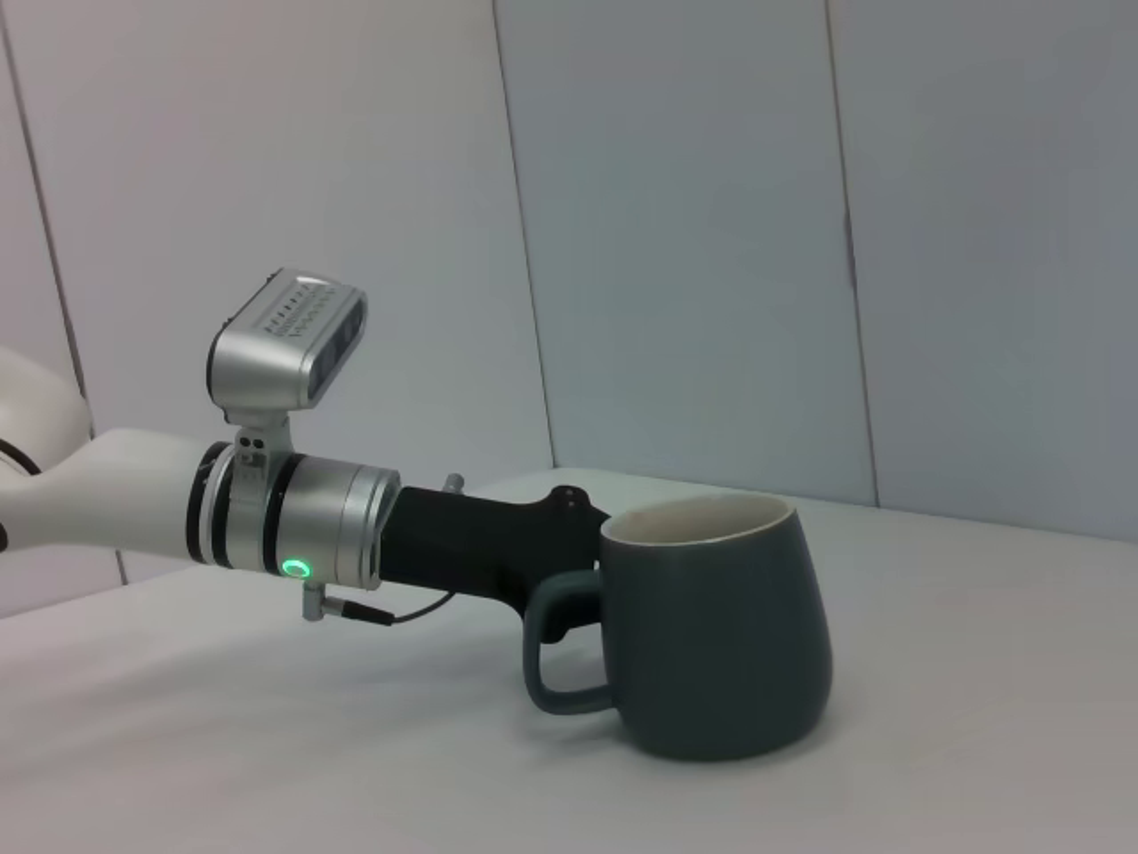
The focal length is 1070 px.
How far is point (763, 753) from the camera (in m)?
0.430
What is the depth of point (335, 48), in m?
0.898
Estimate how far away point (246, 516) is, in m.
0.489
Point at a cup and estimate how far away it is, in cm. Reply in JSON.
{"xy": [713, 618], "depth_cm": 42.7}
